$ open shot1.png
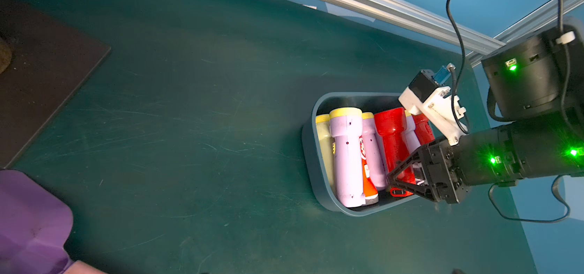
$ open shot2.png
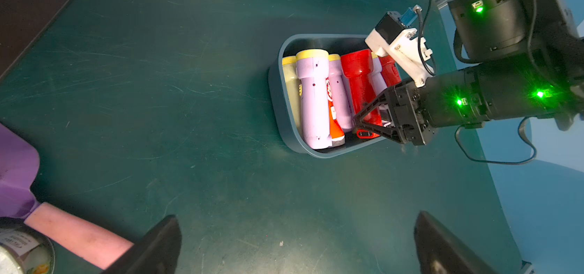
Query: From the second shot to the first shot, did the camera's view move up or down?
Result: up
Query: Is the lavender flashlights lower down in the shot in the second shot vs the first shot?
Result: no
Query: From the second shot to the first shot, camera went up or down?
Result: up
